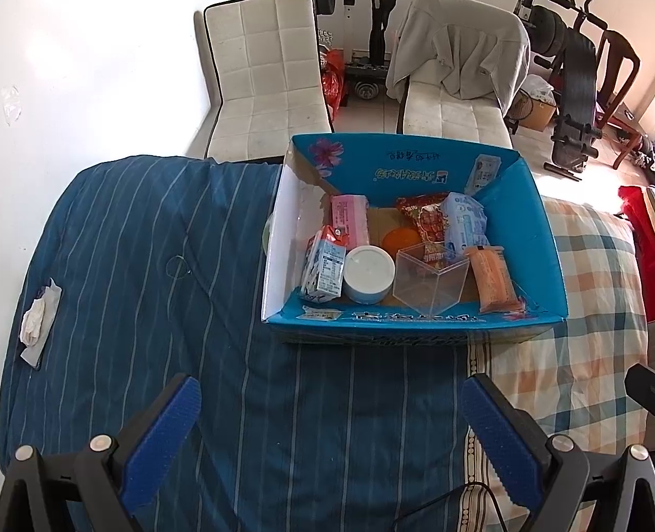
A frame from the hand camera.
Seen from the camera, the red snack bag at pixel column 423, row 217 lies at a depth of 38 cm.
Seen from the camera, the light blue pack at pixel column 467, row 220 lies at a depth of 36 cm.
Seen from the camera, pixel column 139, row 398 lies at a depth of 29 cm.
Seen from the camera, pixel column 410, row 226 lies at a depth of 39 cm.
Seen from the camera, pixel column 345, row 350 lies at a depth of 33 cm.
